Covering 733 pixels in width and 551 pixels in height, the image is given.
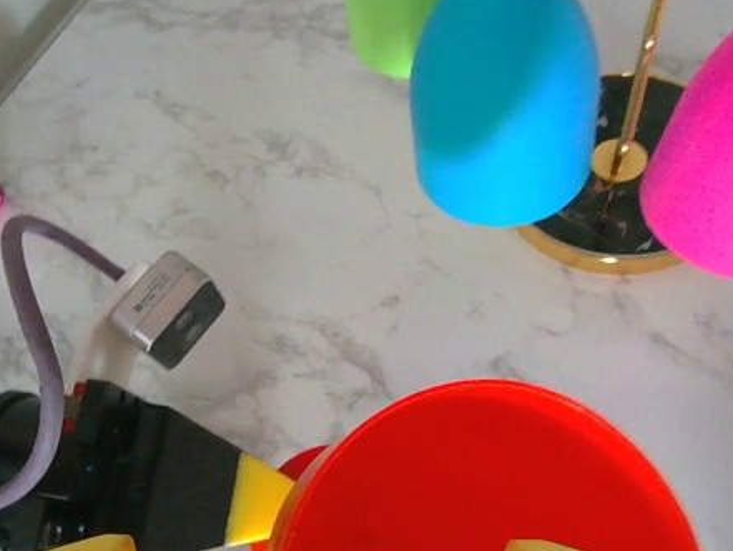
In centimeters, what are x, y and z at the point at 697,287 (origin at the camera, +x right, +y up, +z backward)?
(20.8, -0.8, -42.8)

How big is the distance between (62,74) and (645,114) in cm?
53.3

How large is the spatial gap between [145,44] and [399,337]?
410 millimetres

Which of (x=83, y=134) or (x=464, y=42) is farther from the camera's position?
(x=83, y=134)

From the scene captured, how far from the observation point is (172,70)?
2.021 feet

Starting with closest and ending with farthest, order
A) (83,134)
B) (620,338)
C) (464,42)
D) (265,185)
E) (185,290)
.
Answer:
(464,42)
(185,290)
(620,338)
(265,185)
(83,134)

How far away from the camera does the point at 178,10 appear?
656 mm

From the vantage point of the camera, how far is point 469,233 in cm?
47.5

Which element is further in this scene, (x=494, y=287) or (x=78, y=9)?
(x=78, y=9)

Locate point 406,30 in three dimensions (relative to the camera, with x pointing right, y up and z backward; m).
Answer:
(0.019, 0.121, -0.334)

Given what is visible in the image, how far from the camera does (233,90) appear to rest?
58.7 centimetres

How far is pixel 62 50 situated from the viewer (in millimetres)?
662

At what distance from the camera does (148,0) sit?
2.209ft

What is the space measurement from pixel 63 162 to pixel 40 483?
1.439ft

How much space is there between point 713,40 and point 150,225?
457 mm

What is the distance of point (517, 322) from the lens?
43.7cm

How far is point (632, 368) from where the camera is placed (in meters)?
0.41
